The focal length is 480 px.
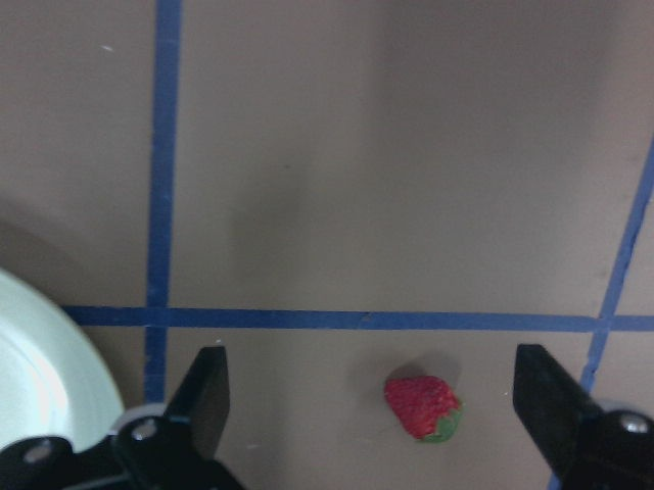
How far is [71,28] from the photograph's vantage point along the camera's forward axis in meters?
0.182

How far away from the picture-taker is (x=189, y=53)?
19.1 cm

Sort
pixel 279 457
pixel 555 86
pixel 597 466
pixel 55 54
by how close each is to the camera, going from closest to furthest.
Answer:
1. pixel 597 466
2. pixel 55 54
3. pixel 555 86
4. pixel 279 457

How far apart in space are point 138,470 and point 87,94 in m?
0.156

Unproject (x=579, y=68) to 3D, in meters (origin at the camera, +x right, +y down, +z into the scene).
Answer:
(0.115, -0.082, 0.223)

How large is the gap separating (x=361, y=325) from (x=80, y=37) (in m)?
0.174

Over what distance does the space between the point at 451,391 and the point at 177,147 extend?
174 millimetres

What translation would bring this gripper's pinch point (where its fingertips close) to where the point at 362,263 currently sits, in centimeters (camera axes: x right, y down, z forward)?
(0.2, -2.9, 7.1)

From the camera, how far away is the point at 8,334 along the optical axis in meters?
0.203

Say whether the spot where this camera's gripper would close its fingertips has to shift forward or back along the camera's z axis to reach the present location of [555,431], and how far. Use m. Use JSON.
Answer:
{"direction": "back", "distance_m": 0.042}

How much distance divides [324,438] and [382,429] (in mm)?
32

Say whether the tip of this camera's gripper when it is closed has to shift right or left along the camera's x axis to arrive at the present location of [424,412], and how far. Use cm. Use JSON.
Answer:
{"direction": "right", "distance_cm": 3.2}

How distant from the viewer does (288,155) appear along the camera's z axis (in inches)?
8.26

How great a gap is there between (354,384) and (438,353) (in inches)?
1.88

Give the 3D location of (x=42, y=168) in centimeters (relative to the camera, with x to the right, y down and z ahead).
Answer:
(-11.9, -3.0, 19.3)

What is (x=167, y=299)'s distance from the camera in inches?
8.57

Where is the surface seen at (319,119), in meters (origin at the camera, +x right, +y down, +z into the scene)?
(-0.007, -0.054, 0.208)

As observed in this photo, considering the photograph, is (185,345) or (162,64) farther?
(185,345)

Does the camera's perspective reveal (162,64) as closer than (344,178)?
Yes

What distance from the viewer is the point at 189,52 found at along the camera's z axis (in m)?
0.191

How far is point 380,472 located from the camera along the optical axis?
0.268 meters

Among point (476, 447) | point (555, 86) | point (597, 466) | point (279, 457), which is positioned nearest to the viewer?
point (597, 466)

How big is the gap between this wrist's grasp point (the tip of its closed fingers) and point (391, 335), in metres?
0.088

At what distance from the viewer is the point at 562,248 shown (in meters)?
0.249

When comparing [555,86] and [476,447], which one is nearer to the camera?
[555,86]

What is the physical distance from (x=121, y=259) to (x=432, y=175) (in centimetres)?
14.6

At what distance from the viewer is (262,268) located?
0.222 m
